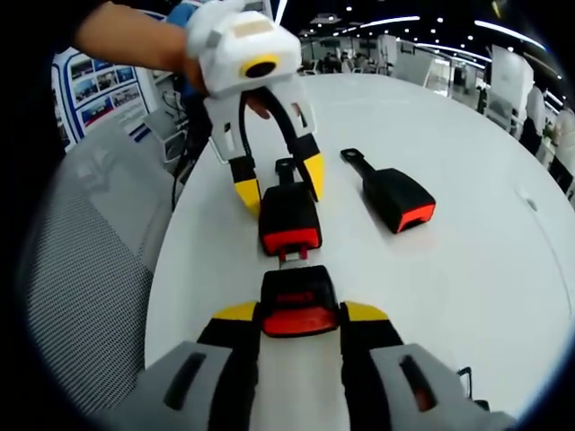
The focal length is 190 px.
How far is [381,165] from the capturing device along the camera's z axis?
0.23m

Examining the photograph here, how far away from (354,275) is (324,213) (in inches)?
2.84

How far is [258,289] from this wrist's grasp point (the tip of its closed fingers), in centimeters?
4.0

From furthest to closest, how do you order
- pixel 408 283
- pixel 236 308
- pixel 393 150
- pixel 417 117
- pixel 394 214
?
pixel 417 117, pixel 393 150, pixel 394 214, pixel 408 283, pixel 236 308

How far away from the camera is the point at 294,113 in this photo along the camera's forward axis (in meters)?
0.16

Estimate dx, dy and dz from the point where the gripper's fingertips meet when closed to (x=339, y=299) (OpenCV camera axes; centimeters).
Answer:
(2.9, -0.2, 0.6)

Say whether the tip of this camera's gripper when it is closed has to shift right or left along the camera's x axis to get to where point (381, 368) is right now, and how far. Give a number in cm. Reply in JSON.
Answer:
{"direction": "right", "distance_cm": 2.6}

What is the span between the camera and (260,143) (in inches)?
12.97

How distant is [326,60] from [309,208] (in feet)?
19.68

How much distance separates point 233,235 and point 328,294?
11.8cm

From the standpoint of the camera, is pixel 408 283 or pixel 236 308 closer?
pixel 236 308

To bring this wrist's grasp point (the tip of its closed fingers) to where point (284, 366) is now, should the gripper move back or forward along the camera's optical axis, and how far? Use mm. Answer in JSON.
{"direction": "back", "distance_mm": 23}

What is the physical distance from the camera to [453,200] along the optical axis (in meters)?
0.17

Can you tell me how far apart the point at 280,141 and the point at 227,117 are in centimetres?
18.7

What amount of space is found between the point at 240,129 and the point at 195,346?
0.16 meters

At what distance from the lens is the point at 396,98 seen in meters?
0.50

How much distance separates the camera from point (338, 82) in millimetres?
774

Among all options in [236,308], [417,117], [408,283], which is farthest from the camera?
[417,117]

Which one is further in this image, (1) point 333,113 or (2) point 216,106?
(1) point 333,113

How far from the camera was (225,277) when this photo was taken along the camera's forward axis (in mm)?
157

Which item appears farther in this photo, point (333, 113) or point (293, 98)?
point (333, 113)

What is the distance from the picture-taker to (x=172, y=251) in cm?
18.6

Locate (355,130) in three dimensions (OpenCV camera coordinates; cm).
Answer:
(11.4, -16.9, 31.8)

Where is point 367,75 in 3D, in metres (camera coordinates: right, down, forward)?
(0.532, -1.062, 1.022)

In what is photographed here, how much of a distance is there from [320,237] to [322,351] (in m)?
0.09

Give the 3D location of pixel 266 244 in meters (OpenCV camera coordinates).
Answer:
(-0.022, 0.019, 0.149)

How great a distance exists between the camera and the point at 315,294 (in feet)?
0.37
